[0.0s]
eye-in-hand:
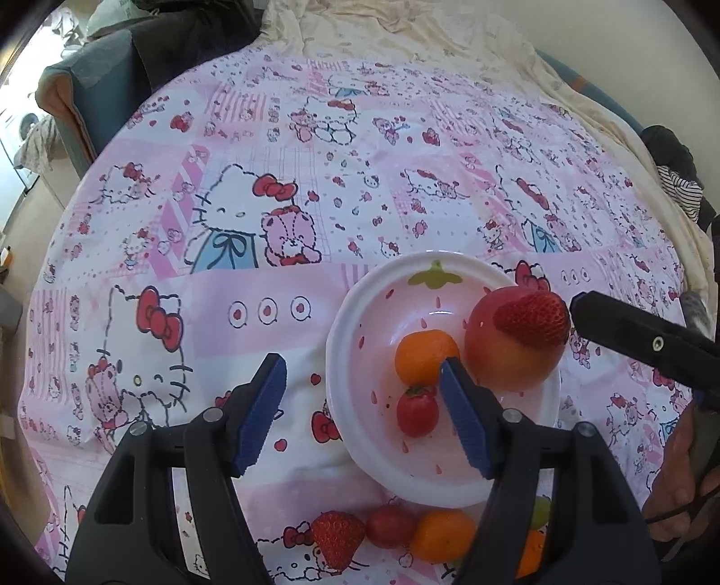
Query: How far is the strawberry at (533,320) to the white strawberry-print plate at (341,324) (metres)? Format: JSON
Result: {"answer_m": 0.121}
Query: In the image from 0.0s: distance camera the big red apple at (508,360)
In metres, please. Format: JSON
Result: {"answer_m": 0.156}
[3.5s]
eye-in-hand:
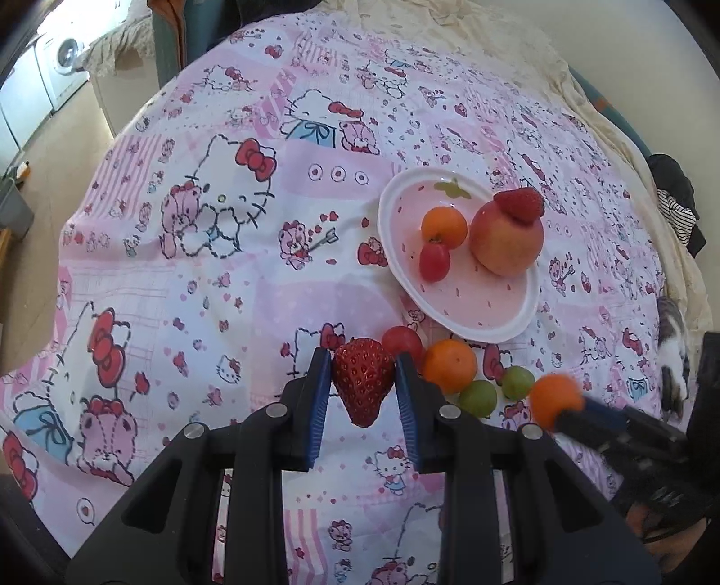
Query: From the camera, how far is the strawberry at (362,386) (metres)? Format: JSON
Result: {"answer_m": 0.104}
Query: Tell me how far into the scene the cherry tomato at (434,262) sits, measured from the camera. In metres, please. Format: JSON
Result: {"answer_m": 0.234}
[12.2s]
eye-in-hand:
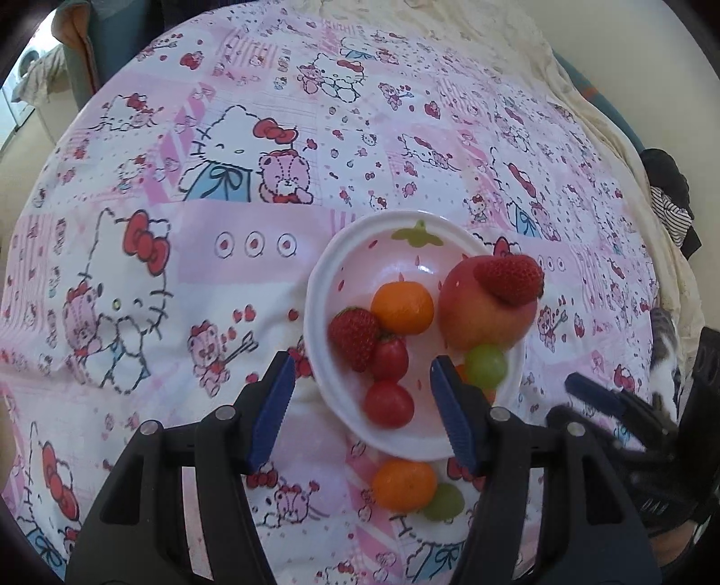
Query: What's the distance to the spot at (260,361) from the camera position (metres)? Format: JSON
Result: {"answer_m": 0.169}
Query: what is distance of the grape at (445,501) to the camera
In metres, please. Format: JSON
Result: {"answer_m": 0.146}
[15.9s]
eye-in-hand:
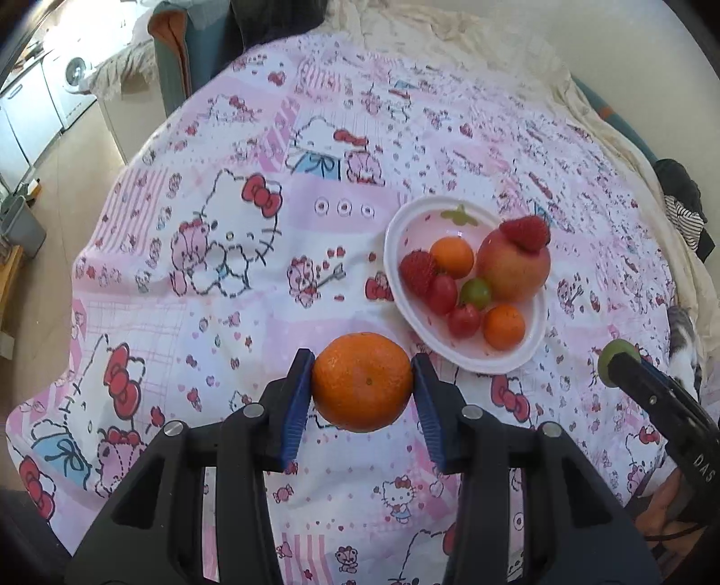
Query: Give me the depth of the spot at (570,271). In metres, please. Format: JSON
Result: {"answer_m": 0.303}
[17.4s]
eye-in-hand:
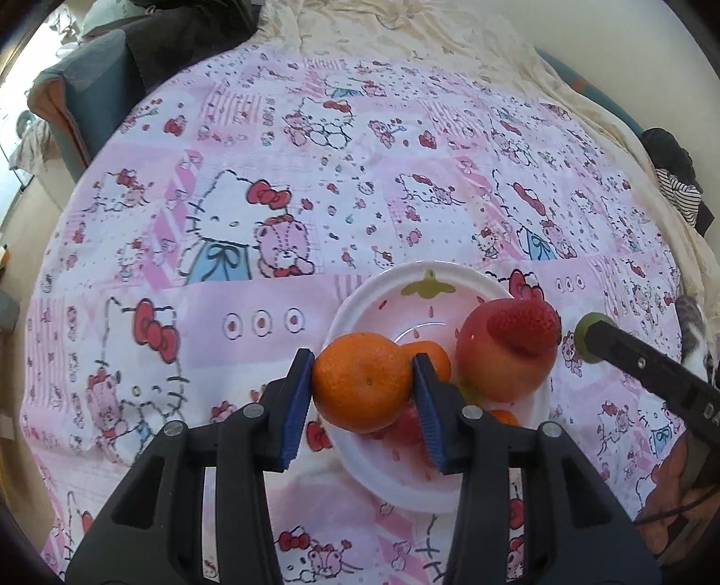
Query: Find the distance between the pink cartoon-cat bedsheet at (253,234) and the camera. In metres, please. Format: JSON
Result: {"answer_m": 0.203}
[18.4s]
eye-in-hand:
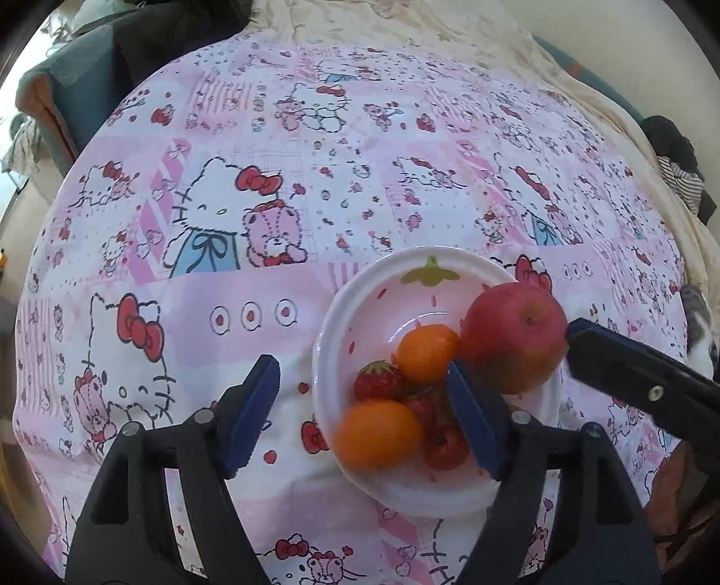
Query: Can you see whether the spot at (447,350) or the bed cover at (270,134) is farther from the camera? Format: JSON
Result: {"answer": "bed cover at (270,134)"}
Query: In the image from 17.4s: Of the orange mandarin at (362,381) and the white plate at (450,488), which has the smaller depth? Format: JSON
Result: {"answer": "orange mandarin"}
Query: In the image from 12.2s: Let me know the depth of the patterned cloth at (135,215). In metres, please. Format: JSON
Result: {"answer_m": 0.141}
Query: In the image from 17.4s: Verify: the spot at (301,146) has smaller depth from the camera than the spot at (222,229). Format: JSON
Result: {"answer": false}
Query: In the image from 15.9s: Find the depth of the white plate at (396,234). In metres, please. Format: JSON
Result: {"answer_m": 0.258}
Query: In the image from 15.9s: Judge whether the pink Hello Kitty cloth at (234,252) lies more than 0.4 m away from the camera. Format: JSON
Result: {"answer": false}
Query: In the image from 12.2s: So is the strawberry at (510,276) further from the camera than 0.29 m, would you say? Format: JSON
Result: {"answer": false}
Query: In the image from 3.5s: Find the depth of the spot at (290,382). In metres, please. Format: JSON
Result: {"answer_m": 0.095}
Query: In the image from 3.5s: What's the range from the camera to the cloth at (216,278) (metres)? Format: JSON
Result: {"answer_m": 0.178}
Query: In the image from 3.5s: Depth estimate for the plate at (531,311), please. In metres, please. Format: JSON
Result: {"answer_m": 0.248}
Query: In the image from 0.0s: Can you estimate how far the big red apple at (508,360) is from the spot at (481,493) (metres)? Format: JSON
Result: {"answer_m": 0.095}
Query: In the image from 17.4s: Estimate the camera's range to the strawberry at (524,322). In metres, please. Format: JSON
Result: {"answer_m": 0.141}
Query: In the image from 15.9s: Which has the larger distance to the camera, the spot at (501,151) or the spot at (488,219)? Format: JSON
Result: {"answer": "spot at (501,151)"}
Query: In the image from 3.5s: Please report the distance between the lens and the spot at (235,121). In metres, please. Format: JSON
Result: {"answer_m": 0.219}
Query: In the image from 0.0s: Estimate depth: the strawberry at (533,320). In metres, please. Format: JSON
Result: {"answer_m": 0.139}
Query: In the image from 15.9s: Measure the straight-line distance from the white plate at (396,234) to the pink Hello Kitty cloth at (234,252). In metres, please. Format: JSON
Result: {"answer_m": 0.149}
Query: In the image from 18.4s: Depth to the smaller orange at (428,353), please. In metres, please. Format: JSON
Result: {"answer_m": 0.157}
